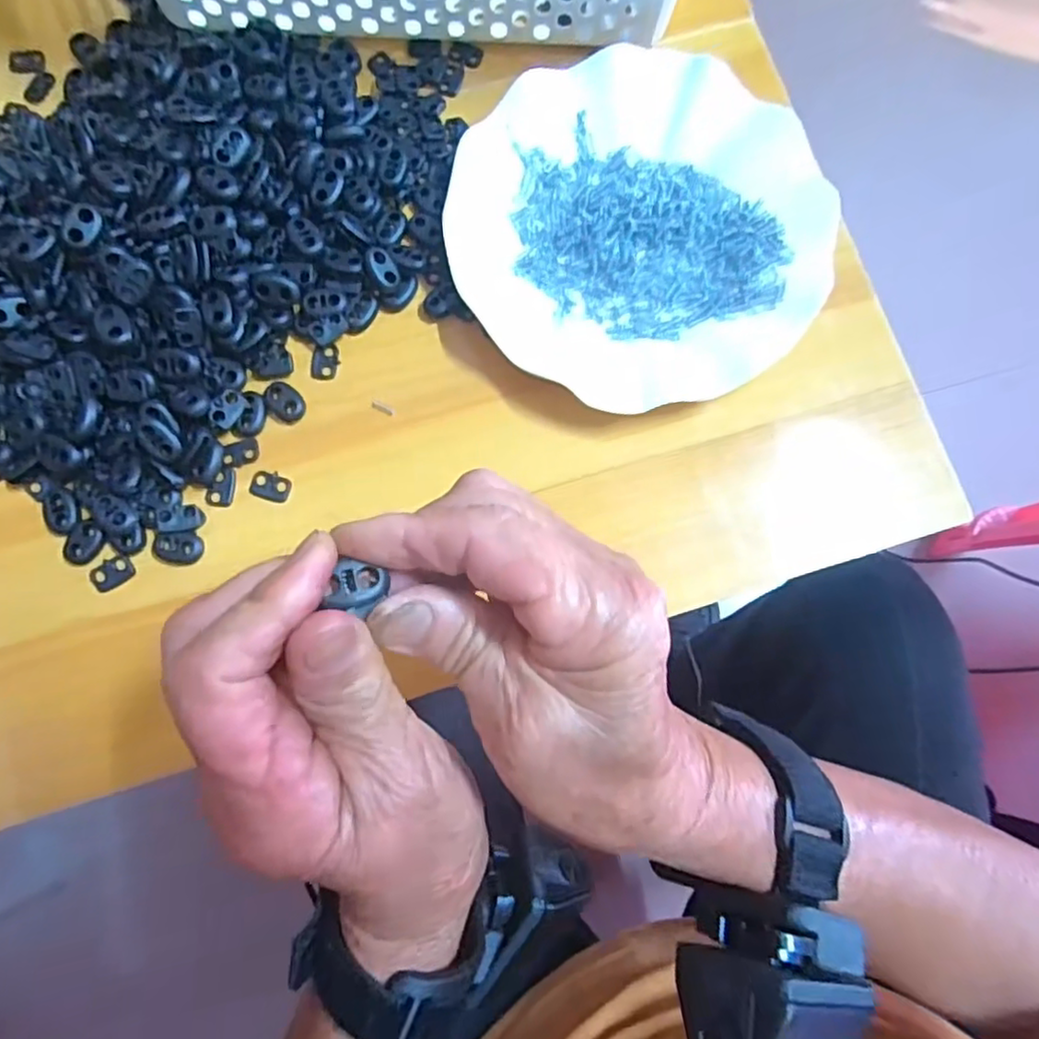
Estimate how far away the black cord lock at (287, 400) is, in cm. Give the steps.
Edge pixels: (264, 402), (305, 402)
Real size ≈ 2.0 cm
Size in the image = 305 - 264 = 41 px
Focal length ≈ 650 px
Depth = focal length * real size / size in the image = 650 * 2.0 / 41 = 31.7 cm
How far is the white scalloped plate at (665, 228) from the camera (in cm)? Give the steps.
Edge pixels: (442, 228), (839, 228)
Real size ≈ 19.6 cm
Size in the image = 839 - 442 = 397 px
Depth = focal length * real size / size in the image = 650 * 19.6 / 397 = 32.1 cm
